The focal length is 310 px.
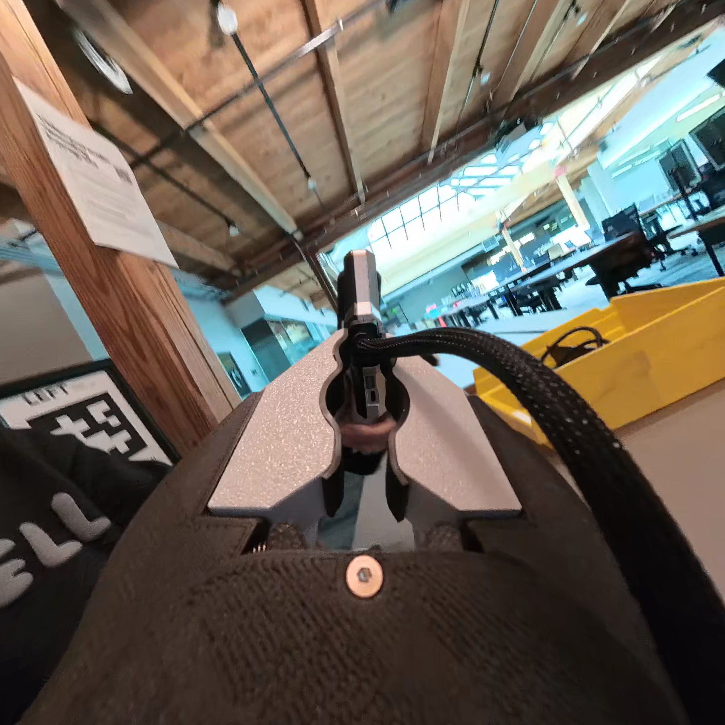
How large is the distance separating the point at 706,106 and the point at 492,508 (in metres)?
7.677

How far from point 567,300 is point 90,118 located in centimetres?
579.4

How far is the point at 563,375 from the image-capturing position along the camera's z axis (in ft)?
1.183

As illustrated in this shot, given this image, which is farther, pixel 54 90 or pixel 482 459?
pixel 54 90

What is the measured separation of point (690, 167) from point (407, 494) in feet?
10.809

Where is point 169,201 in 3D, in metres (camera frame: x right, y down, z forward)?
(-2.148, -1.785, 3.470)

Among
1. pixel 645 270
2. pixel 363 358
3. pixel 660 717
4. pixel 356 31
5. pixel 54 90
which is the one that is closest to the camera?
pixel 660 717

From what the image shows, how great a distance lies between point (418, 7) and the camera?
2.752 m

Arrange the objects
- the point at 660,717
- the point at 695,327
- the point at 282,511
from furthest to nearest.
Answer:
the point at 695,327, the point at 282,511, the point at 660,717

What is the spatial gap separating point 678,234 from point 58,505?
2625 mm

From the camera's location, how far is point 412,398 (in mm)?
92

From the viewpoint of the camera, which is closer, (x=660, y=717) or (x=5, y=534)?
(x=660, y=717)

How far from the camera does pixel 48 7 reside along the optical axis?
5.574 ft

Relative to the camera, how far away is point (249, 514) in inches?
2.48

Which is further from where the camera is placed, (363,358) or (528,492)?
(363,358)

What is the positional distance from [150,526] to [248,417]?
0.103 ft

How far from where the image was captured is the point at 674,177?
219.3cm

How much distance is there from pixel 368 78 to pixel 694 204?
4140 millimetres

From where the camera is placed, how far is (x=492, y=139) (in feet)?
16.012

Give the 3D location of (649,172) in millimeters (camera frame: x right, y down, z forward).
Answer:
(4611, -3037, 4940)

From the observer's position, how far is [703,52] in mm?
4608

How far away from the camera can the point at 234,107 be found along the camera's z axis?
2.795 metres

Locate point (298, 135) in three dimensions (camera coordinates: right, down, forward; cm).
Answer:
(-70.9, -252.3, 345.5)
